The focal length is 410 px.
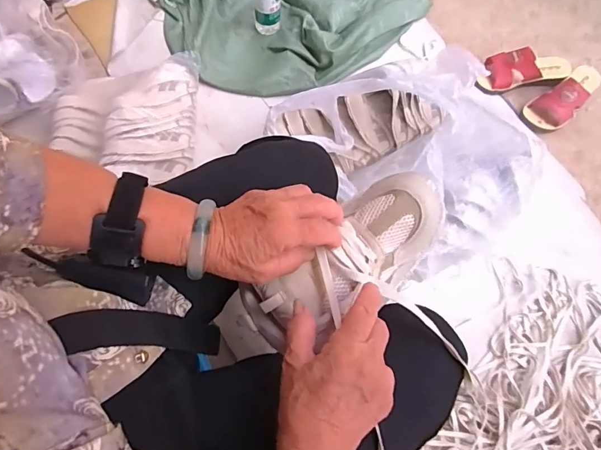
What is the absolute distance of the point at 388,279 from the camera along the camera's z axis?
1.325 feet

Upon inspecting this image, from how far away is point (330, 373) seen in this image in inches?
11.41

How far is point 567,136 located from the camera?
990mm

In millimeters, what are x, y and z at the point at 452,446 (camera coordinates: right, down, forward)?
(245, 362, 717)

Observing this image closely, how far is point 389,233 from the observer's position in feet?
1.26

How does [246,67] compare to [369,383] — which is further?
[246,67]

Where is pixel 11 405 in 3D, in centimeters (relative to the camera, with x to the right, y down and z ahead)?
(-13.4, 8.3, 18.5)

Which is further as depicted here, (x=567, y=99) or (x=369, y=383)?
(x=567, y=99)

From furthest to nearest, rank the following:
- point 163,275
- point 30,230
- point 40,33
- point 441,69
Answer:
point 40,33
point 441,69
point 163,275
point 30,230

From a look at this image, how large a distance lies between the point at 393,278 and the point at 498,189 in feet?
1.30

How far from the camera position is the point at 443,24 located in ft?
3.52

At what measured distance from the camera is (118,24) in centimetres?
98.6

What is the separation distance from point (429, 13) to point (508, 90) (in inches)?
11.24

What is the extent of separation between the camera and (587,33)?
1.11m

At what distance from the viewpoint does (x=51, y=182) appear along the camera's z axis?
0.27 metres

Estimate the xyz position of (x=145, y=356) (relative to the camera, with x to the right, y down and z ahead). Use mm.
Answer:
(-112, 94, 293)

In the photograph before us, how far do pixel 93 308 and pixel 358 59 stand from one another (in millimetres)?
897

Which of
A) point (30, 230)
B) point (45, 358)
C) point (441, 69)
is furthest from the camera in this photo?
point (441, 69)

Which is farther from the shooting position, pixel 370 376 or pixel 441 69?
pixel 441 69

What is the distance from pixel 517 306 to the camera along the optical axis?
2.753ft

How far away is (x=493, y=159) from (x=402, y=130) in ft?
0.72

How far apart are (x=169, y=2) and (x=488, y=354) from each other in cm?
107.0

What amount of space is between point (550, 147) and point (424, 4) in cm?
46.3
